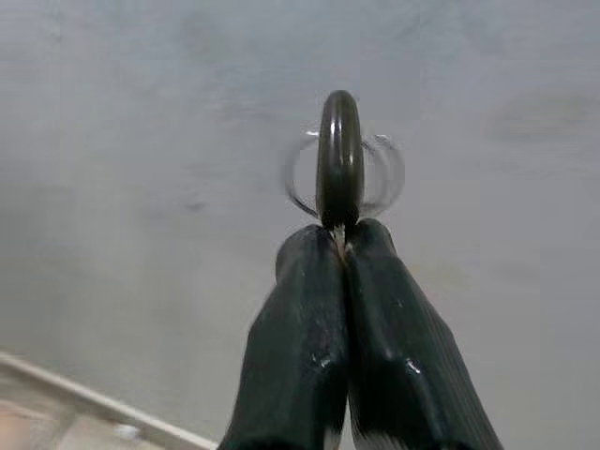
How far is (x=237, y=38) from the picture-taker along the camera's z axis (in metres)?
0.375

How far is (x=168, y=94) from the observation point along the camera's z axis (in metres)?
0.425

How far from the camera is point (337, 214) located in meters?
0.092

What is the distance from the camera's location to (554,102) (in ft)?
1.019

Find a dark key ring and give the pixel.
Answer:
(338,159)

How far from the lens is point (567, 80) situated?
11.87 inches

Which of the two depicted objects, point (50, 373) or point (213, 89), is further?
point (50, 373)

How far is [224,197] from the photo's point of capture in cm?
45.5

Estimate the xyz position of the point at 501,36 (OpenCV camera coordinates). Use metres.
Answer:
(0.164, -0.147, 0.304)

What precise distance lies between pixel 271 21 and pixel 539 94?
9.65 inches

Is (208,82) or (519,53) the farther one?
(208,82)

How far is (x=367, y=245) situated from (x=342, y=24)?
0.313 m

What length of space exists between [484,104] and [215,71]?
0.264 m

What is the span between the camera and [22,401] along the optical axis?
0.866 metres

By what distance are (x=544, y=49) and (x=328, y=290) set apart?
0.332 meters

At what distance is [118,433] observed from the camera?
81.1cm

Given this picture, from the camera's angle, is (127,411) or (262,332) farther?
(127,411)

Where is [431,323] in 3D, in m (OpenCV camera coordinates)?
(0.022, 0.018, 0.063)
